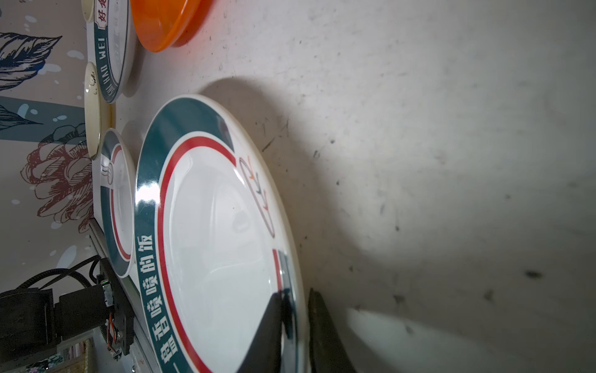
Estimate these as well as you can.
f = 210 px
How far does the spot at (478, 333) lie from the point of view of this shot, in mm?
about 61mm
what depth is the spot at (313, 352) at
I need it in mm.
about 68mm
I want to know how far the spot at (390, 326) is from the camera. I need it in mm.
about 77mm
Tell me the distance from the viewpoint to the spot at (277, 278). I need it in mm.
about 92mm
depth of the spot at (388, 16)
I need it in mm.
about 69mm
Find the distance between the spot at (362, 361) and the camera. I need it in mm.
about 85mm
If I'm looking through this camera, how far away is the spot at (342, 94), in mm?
about 81mm
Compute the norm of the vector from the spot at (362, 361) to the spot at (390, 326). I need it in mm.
about 21mm
